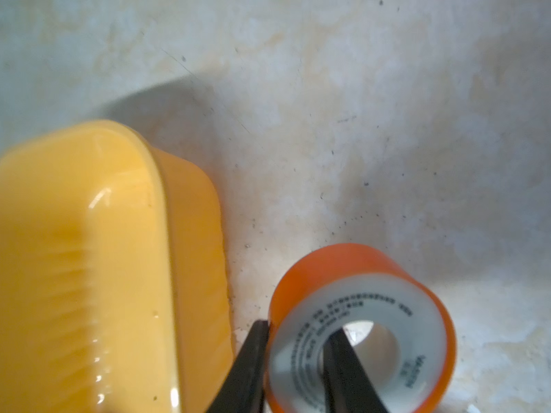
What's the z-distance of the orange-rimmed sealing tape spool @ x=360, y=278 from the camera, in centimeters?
approximately 7.1 cm
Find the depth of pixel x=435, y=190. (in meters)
approximately 0.129 m
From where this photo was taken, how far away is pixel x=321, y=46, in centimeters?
approximately 15.1 cm
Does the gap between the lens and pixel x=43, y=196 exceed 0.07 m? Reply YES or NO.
YES
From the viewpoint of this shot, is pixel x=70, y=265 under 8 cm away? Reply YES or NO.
NO
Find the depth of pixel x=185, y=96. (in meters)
approximately 0.190 m
